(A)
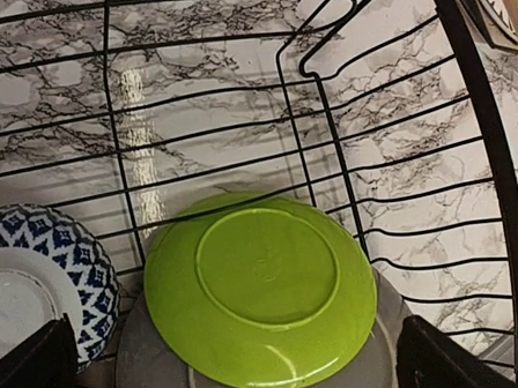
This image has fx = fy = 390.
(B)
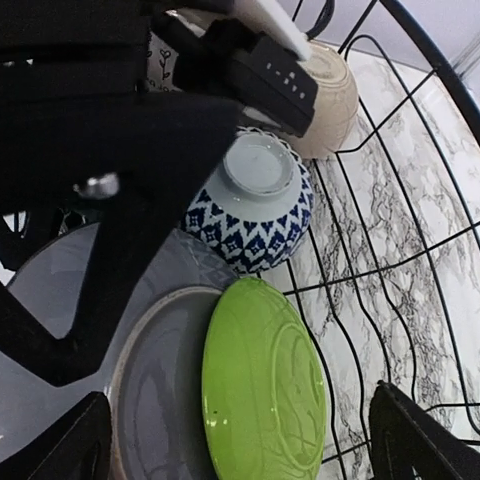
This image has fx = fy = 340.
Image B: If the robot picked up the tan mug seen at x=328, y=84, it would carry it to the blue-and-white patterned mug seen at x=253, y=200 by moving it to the left in the frame.
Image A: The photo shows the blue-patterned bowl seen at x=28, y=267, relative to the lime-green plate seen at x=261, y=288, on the left.
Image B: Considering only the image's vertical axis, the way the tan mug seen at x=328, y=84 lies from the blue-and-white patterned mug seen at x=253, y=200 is up.
